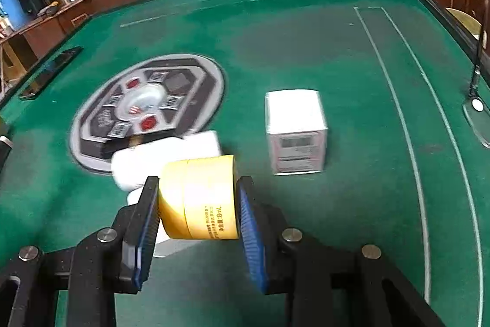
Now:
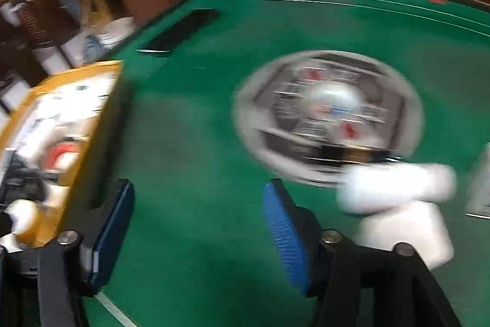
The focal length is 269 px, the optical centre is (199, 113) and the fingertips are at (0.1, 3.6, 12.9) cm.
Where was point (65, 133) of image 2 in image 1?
out of view
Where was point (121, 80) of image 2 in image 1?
out of view
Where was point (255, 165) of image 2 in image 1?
[74, 168]
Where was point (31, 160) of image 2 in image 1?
out of view
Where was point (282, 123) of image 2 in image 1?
[98, 130]
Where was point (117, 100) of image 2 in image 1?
out of view
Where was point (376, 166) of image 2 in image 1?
[138, 147]
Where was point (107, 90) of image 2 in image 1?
out of view
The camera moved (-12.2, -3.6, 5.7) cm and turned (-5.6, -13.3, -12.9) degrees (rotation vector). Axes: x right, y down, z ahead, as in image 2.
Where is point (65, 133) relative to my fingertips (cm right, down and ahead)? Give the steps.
Same point in image 1: out of view, so can't triangulate
Depth by eye ≈ 30.4 cm
Right of the camera ≈ -16.7 cm
Down from the camera ≈ 2.4 cm
From the fingertips = (right, down, depth) - fingertips = (-16.7, 2.4, 30.4) - (0.1, 3.6, 12.9) = (-16.8, -1.2, 17.5) cm
Is that point where the fingertips would close? no
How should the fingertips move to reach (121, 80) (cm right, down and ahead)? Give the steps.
Same point in image 1: out of view, so can't triangulate
Depth by eye ≈ 34.1 cm
Right of the camera ≈ -10.2 cm
Down from the camera ≈ -4.3 cm
From the fingertips = (right, down, depth) - fingertips = (-10.2, -4.3, 34.1) - (0.1, 3.6, 12.9) = (-10.3, -7.9, 21.2) cm
Is that point where the fingertips would close? no
